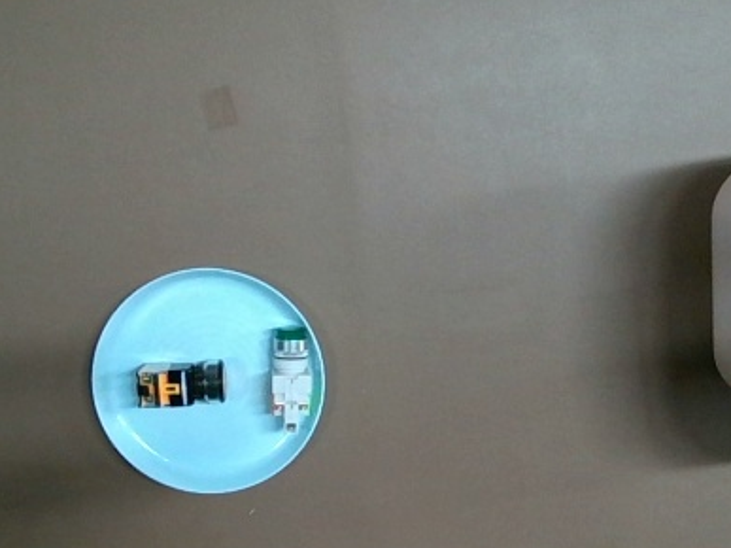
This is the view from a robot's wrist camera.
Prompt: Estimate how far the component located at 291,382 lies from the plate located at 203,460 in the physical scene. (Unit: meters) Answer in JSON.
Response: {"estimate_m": 0.109}

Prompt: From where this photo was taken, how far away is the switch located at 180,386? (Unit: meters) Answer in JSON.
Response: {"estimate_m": 0.550}

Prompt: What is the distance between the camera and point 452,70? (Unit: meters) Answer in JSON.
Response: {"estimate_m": 0.587}

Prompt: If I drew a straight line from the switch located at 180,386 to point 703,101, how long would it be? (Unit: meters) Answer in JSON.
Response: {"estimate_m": 0.469}

